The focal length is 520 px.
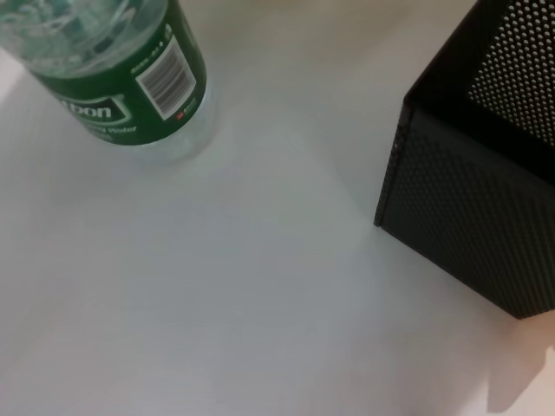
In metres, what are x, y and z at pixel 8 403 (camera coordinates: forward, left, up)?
(0.223, 0.116, -0.082)

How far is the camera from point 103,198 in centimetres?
24.8

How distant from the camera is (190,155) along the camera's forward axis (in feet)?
0.824

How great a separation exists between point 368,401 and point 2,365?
156 mm

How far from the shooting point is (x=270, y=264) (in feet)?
0.758

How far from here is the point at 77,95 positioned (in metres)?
0.183

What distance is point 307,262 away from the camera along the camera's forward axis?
230mm

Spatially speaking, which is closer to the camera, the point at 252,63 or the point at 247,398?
the point at 247,398

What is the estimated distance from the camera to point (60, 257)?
9.49 inches

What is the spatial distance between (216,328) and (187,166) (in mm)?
77

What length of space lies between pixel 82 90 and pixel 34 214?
94mm

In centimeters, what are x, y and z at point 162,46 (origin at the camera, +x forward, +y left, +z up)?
(18.0, 4.1, 5.6)

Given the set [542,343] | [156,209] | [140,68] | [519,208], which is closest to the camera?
[519,208]

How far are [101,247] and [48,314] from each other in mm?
36

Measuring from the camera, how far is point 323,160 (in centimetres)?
24.4

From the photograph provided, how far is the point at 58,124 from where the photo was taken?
0.862ft

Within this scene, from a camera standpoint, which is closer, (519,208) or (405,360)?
(519,208)

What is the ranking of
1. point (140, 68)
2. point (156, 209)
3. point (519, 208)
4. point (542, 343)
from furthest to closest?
point (156, 209), point (542, 343), point (140, 68), point (519, 208)

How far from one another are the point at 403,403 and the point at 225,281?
0.089 m

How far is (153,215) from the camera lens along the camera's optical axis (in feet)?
0.799

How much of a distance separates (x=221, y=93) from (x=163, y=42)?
0.081m

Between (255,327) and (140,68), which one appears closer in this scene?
(140,68)

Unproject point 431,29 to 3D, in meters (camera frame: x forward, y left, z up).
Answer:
(0.260, -0.073, 0.088)
